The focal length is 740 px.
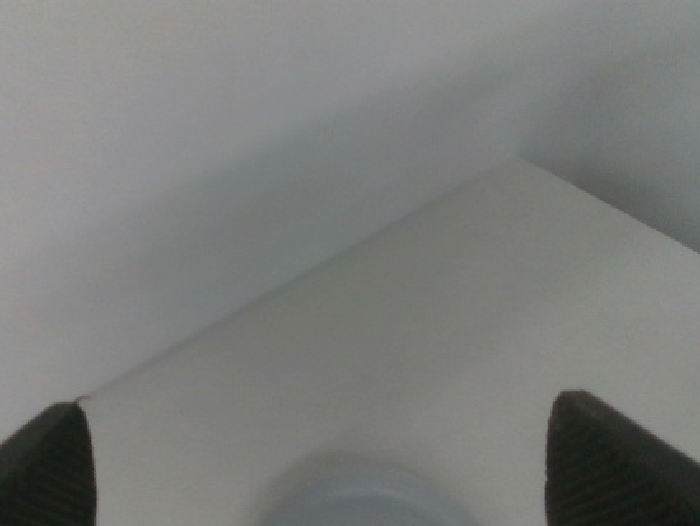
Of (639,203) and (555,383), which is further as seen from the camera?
(639,203)

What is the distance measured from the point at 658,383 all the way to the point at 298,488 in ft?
1.069

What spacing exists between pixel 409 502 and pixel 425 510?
1.4cm

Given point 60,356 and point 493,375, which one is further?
point 493,375

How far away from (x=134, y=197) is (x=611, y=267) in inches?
19.39

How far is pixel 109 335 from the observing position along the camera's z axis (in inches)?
25.23

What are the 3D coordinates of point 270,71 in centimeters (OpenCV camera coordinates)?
(-6.4, -15.6, 60.6)

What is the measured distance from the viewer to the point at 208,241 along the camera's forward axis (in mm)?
663

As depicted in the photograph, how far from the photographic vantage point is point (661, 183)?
0.961 metres

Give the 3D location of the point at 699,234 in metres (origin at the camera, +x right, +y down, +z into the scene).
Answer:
(0.427, -0.034, 0.954)

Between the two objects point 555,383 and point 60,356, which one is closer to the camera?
point 60,356

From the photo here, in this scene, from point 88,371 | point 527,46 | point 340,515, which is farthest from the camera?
point 527,46

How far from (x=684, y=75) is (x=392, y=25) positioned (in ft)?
1.262

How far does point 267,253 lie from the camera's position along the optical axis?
72.7 centimetres

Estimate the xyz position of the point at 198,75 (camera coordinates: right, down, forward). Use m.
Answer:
(-0.114, -0.142, 0.557)

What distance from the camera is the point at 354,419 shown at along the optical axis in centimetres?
66.6

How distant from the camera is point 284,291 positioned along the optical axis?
78.2 cm

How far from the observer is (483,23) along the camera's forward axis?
2.526 ft

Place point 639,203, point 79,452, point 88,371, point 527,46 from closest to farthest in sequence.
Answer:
point 79,452, point 88,371, point 527,46, point 639,203

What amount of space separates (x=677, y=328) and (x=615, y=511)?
2.239ft

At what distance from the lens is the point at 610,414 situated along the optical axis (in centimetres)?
11.1

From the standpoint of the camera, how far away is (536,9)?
820 mm

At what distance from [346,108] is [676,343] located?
37.2cm
